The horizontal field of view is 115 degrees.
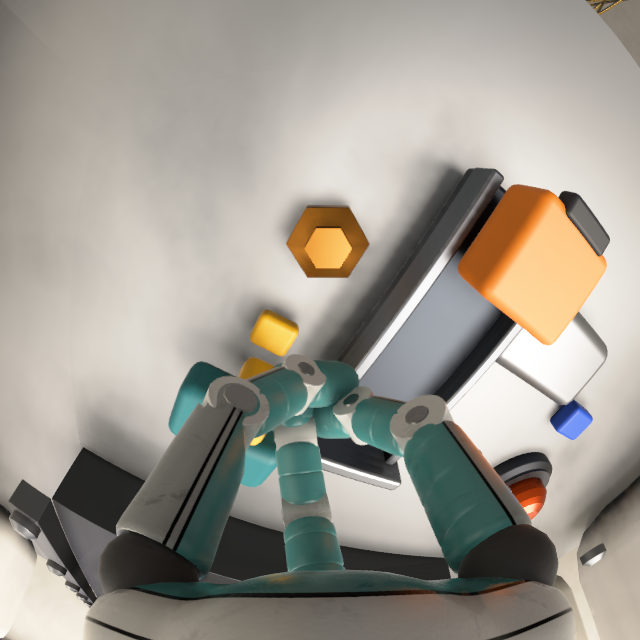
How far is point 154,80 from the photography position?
19.7 cm

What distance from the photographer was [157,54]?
0.185 m

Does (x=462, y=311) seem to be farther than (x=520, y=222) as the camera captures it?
Yes

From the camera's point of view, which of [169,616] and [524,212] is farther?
[524,212]

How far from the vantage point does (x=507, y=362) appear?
0.273 metres

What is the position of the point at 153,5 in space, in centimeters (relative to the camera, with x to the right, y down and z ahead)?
(-15.1, -28.5, 15.9)

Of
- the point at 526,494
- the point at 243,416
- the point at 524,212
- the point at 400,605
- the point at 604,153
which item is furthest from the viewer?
the point at 526,494

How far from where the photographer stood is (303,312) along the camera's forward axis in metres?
0.299

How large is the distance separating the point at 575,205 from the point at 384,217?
155mm

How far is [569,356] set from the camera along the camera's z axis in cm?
26.9

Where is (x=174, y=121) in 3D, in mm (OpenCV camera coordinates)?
(-124, -170, 217)

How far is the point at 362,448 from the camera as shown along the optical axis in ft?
1.028

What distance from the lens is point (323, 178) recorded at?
9.58 inches

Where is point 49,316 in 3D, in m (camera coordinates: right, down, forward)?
(-0.343, -0.004, 0.304)

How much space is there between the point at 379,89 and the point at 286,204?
0.412 feet

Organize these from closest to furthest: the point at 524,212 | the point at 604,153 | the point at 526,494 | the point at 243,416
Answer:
the point at 243,416
the point at 524,212
the point at 604,153
the point at 526,494

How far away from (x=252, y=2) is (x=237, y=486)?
12.68 inches

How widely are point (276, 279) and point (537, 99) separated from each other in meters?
0.305

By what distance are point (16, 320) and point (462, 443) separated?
52.2 cm

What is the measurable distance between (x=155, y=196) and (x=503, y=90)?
0.327 meters

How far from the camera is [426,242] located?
237mm

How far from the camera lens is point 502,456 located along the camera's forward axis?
40.6 cm

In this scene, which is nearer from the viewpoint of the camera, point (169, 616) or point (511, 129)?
point (169, 616)
